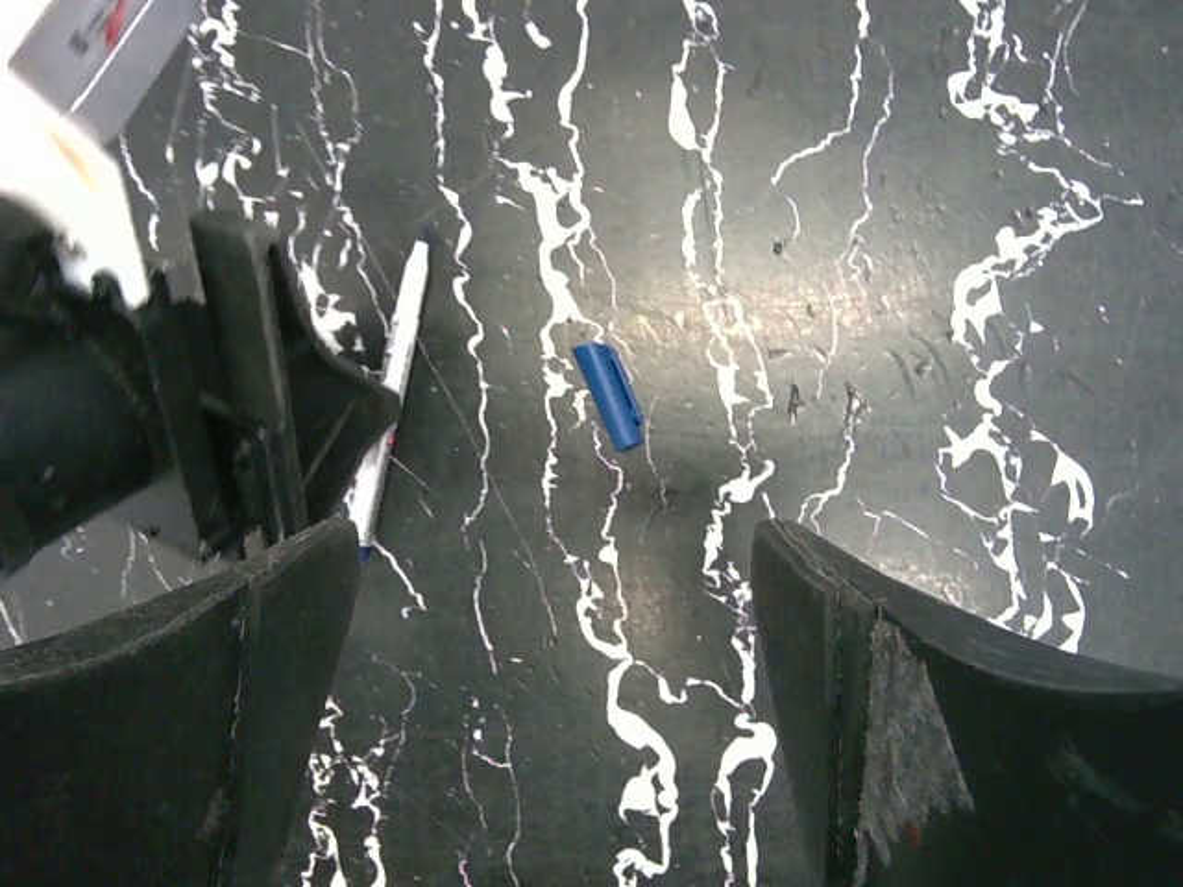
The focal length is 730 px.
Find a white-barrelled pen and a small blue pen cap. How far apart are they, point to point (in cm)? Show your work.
White-barrelled pen: pixel (413, 287), depth ~ 28.4 cm
Small blue pen cap: pixel (601, 368), depth ~ 26.8 cm
Difference in the image plane ~ 8.1 cm
Depth difference = 28.4 - 26.8 = 1.6 cm
Total distance = sqrt(difference in the image plane**2 + depth difference**2) = sqrt(8.1**2 + 1.6**2) = 8.3 cm
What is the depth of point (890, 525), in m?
0.27
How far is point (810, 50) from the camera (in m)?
0.26
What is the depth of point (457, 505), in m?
0.29
